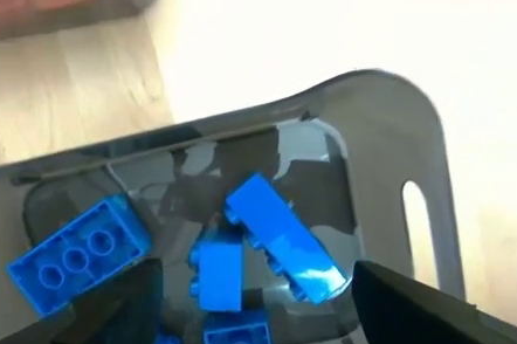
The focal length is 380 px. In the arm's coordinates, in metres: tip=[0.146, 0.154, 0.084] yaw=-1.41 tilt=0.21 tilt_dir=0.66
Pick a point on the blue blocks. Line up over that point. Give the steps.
Blue blocks: at (74, 266)
Where the gripper would land: (266, 226)
Error right in the image ≈ -0.092 m
Error up in the image ≈ -0.023 m
Image right, in the arm's axes = (cos(yaw), sin(yaw)) = (cos(-1.41), sin(-1.41)) = (0.160, -0.987)
Image up, in the arm's axes = (-sin(yaw), cos(yaw)) = (0.987, 0.160)
Move = error right × image right + error up × image up = -0.092 × (0.160, -0.987) + (-0.023) × (0.987, 0.160) = (-0.037, 0.087) m
Target = tip + move = (0.146, 0.154) + (-0.037, 0.087) = (0.109, 0.241) m
Distance to move = √((-0.037)² + 0.087²) = 0.095 m
Lined up before the move (within 0.02 m)? 0.095 ≥ 0.02, so no
